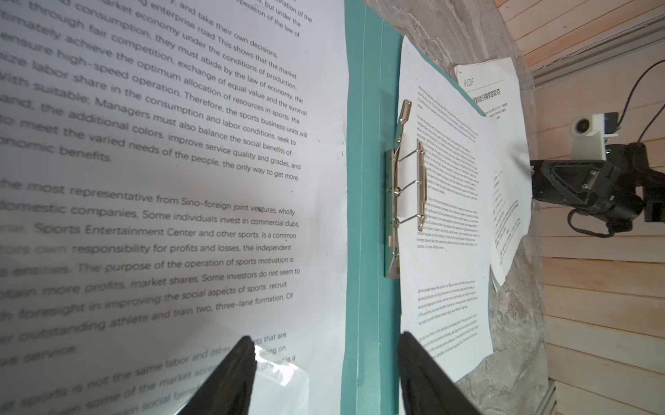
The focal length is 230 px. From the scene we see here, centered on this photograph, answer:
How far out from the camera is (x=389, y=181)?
0.609 feet

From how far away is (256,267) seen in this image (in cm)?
12.0

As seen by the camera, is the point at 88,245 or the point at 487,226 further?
the point at 487,226

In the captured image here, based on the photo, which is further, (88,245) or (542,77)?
(542,77)

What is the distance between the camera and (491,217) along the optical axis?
1.115 ft

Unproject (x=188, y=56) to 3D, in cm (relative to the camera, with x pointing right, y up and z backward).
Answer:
(-6.2, 6.6, -10.5)

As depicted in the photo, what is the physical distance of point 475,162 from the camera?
0.306 m

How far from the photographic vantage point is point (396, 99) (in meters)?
0.203

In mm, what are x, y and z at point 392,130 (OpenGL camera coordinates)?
(57, 66, -198)

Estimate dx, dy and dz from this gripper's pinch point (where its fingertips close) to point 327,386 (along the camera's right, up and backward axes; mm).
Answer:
(2, -49, -49)

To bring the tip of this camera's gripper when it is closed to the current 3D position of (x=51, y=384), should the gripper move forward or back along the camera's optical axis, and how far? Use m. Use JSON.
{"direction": "back", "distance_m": 0.018}

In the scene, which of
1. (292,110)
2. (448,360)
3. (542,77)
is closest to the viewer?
(292,110)

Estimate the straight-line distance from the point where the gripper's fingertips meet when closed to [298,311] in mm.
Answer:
42

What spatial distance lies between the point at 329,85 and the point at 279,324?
142 millimetres

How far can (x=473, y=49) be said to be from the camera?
33.5cm

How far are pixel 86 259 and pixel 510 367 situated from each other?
20.53 inches

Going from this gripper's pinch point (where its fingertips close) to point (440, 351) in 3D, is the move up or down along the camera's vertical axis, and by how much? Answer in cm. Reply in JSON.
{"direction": "down", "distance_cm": 7.4}

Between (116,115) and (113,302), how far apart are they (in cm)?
6.7

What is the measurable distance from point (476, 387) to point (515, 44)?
60.2cm

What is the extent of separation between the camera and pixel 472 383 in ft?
0.914

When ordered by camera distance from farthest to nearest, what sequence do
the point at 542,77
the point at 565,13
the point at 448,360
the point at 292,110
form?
the point at 542,77, the point at 565,13, the point at 448,360, the point at 292,110

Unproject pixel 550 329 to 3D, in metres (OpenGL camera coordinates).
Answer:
(0.560, -0.271, -0.577)

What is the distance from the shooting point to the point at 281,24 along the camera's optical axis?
0.446 feet

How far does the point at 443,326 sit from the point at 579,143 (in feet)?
1.347

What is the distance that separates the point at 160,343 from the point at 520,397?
55.3 cm

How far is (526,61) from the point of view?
0.582m

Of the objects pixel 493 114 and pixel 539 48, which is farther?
pixel 539 48
